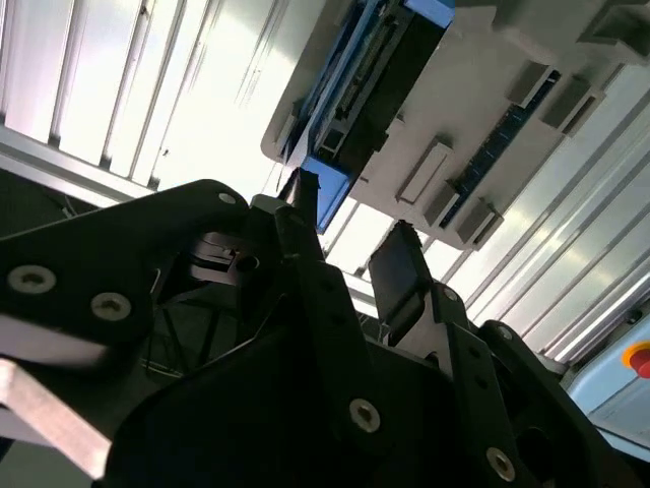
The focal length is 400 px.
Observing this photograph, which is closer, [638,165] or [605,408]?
[638,165]

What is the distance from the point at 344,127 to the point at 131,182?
23.9 centimetres

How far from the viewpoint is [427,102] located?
30.0 centimetres

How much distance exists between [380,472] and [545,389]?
2.30 inches

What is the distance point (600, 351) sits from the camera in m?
0.416

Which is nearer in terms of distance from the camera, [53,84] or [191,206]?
[191,206]

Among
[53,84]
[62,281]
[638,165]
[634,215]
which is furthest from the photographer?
[634,215]

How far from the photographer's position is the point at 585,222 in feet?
1.197

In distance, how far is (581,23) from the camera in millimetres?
154

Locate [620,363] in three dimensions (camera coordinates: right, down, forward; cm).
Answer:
(30.5, 12.5, 40.9)

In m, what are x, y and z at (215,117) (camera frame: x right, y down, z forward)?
(-0.083, -0.096, 0.311)

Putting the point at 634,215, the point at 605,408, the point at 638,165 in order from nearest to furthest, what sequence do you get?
the point at 638,165 → the point at 634,215 → the point at 605,408

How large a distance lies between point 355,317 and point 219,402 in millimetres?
32

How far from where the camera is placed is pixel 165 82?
29.7cm

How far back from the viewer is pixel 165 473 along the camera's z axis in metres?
0.052

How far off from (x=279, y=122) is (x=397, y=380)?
0.260 metres

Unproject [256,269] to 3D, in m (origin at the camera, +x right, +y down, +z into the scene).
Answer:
(-0.018, 0.007, 0.107)

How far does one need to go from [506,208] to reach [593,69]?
0.122 meters

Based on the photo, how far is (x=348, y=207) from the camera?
353 mm

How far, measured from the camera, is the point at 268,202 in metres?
0.123

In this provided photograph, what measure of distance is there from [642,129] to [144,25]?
392 mm

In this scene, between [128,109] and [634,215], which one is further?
[634,215]

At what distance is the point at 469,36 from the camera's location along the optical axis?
0.912 feet
